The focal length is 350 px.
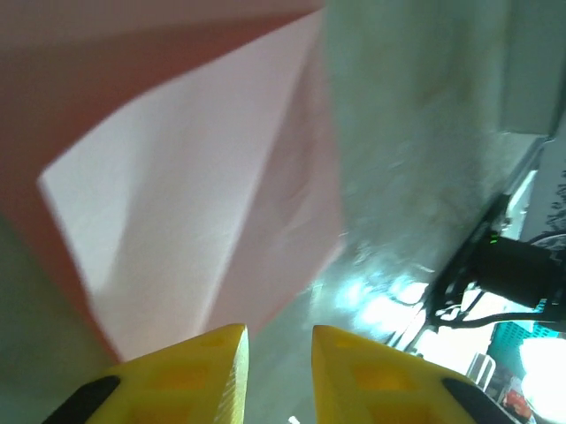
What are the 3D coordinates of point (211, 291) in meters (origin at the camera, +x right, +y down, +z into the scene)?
(-0.020, 0.024, 0.108)

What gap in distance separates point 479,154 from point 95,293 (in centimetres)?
30.9

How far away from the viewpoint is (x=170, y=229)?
0.297ft

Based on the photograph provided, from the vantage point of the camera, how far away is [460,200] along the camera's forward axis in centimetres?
28.8

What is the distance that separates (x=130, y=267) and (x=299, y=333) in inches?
3.65

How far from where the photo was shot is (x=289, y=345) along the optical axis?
0.15 meters

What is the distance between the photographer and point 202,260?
0.10 m

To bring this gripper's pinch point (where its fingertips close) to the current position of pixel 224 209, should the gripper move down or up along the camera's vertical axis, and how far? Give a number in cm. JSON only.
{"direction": "up", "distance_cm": 3.6}

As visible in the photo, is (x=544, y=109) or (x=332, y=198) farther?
(x=544, y=109)

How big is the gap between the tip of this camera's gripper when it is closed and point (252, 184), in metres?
0.05

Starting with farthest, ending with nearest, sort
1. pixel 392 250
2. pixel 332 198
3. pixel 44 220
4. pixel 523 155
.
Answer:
pixel 523 155
pixel 392 250
pixel 332 198
pixel 44 220

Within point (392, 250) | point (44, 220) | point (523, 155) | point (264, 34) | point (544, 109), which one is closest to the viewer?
point (44, 220)

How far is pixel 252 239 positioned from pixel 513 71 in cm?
27.9

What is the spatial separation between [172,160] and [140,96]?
0.02 meters

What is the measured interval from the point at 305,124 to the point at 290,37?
28mm

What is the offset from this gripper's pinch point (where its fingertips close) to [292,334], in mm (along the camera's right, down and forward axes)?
(6, 18, 57)

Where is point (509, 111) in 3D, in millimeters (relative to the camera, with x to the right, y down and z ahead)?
(201, -89, 297)

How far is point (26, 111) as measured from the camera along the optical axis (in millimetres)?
61

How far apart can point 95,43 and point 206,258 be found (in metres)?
0.06

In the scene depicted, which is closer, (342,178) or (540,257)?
(342,178)

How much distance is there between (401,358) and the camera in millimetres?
72

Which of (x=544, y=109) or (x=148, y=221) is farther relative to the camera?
(x=544, y=109)

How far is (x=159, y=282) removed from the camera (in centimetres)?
9.3

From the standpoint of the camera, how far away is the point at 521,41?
0.836 feet

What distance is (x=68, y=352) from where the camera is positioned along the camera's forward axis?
0.08 metres

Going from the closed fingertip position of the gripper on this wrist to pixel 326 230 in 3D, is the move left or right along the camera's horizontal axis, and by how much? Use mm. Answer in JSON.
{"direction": "right", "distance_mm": 20}

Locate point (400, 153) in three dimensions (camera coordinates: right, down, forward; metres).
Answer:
(0.063, -0.032, 0.178)
